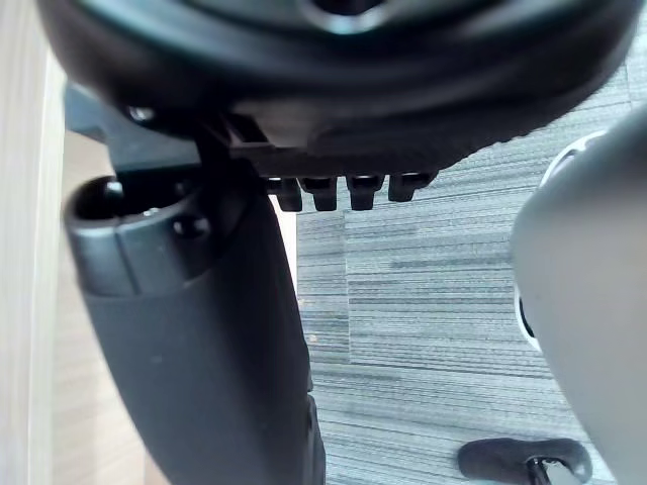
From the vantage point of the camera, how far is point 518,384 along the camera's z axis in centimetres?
50.2

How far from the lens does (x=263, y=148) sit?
0.058m

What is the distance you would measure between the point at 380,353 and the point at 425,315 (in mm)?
112

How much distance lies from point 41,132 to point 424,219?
0.523 metres

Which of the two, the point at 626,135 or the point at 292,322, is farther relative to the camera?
the point at 626,135

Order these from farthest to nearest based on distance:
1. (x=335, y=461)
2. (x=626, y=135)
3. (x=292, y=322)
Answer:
1. (x=335, y=461)
2. (x=626, y=135)
3. (x=292, y=322)

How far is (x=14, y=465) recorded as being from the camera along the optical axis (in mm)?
226

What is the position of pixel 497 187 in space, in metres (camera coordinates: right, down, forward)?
(0.289, -0.098, 0.524)

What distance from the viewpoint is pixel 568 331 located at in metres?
0.129

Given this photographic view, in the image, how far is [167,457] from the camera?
0.177 ft

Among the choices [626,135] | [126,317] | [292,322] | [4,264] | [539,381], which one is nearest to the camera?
[126,317]

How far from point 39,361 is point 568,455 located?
0.687m

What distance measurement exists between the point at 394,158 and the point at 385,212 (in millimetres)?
539

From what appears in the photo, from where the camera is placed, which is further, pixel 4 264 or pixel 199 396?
pixel 4 264

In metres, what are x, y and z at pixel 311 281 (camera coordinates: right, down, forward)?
(-0.037, 0.077, 0.640)

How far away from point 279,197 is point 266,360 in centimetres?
7.2

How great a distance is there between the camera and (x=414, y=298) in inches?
22.32

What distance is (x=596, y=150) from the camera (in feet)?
0.397

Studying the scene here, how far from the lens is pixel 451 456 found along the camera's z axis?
0.526m

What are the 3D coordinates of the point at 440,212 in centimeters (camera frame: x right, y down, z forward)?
(20.2, -5.9, 55.7)

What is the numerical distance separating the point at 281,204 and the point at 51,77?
10.98 inches

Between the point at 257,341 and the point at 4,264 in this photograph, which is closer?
the point at 257,341

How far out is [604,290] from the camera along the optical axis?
112 mm
